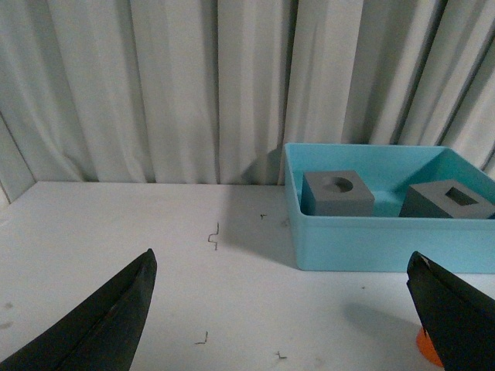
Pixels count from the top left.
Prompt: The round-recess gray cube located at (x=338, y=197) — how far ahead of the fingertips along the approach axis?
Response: 30.4 cm.

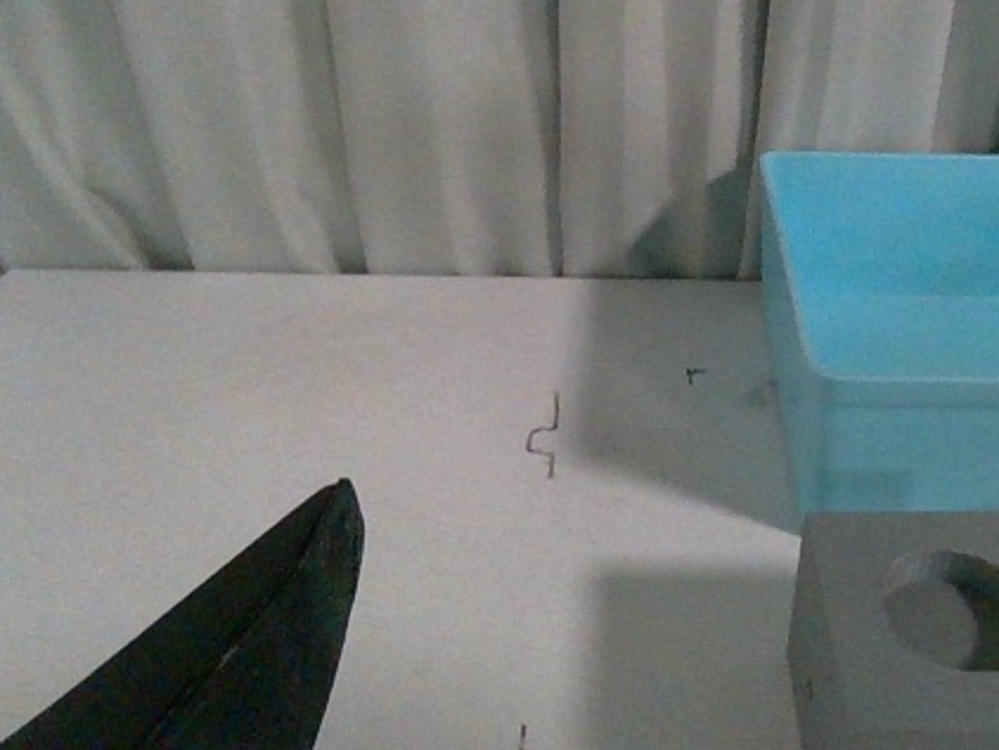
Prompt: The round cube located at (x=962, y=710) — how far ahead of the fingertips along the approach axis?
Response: 10.1 cm.

